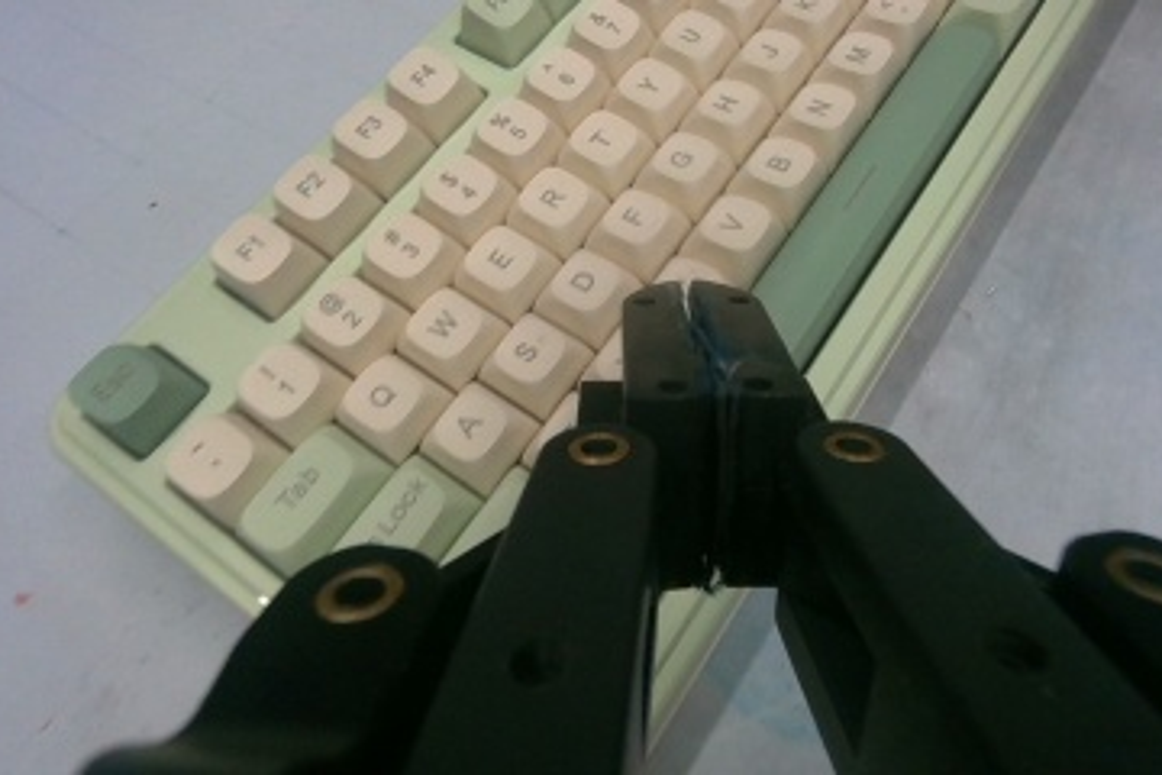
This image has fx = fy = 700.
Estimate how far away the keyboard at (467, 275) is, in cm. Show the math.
True size ~ 24.6 cm
Edges: (53, 426), (1064, 59)
Size in the image = sqrt((1064 - 53)**2 + (426 - 59)**2) = 1076 px
Distance = focal length * true size / size in the image = 700 * 24.6 / 1076 = 16.0 cm
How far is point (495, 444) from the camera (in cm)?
13.4
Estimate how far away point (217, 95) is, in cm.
22.9
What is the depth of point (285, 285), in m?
0.152
